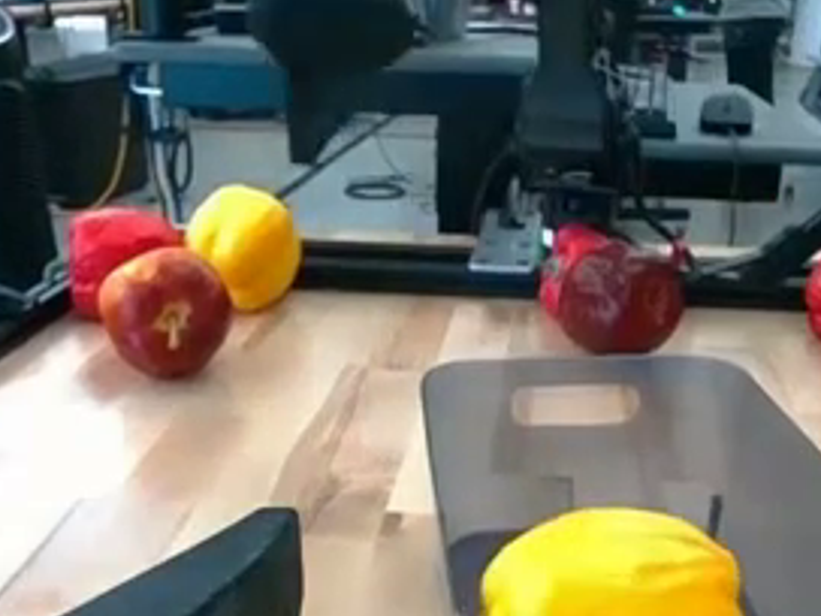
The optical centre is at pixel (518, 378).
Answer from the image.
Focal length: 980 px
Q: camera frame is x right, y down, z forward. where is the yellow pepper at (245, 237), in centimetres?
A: [-19.2, -10.0, 69.0]
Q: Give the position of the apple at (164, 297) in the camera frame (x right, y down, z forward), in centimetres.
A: [-20.5, -4.7, 56.6]
